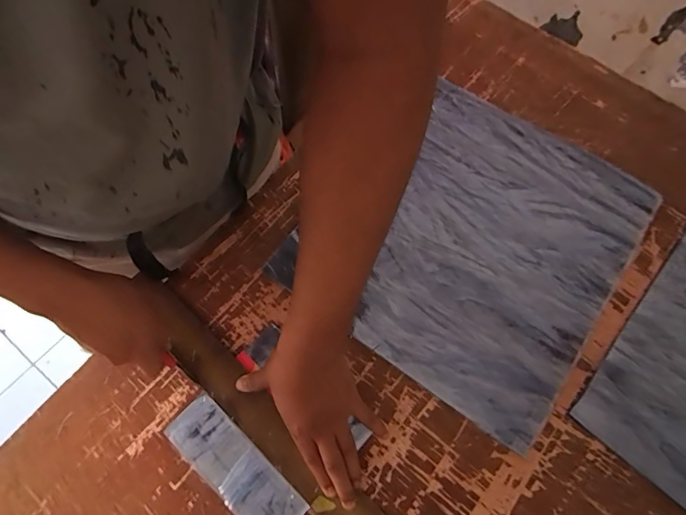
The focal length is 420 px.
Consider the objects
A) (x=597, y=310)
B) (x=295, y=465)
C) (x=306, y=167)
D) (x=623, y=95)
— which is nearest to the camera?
(x=306, y=167)

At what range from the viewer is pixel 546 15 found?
1048 mm

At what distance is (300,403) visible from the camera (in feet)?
1.281

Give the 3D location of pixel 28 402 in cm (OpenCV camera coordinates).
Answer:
(-95.8, 44.1, 126.6)

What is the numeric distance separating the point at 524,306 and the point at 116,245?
19.17 inches

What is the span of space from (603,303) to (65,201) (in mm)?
590

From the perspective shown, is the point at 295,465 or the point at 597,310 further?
the point at 597,310

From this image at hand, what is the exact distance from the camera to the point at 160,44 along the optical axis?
22.0cm

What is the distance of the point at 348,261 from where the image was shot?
1.024ft

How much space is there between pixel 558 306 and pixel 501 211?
0.142 meters

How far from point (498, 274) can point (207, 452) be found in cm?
40.5

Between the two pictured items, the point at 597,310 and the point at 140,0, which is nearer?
the point at 140,0

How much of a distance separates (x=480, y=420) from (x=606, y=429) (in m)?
0.146

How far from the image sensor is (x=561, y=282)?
54.3 cm

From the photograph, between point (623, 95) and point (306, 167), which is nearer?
point (306, 167)

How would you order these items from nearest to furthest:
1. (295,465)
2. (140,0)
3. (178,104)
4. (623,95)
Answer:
(140,0) → (178,104) → (295,465) → (623,95)

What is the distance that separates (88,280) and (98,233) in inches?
1.68

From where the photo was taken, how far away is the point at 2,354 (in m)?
1.307

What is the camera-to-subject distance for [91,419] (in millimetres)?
469

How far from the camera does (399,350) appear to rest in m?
0.505

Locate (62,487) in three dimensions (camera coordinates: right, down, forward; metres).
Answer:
(-0.299, 0.245, 0.443)

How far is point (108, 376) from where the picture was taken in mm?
485

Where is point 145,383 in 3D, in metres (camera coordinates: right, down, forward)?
(-0.230, 0.147, 0.485)
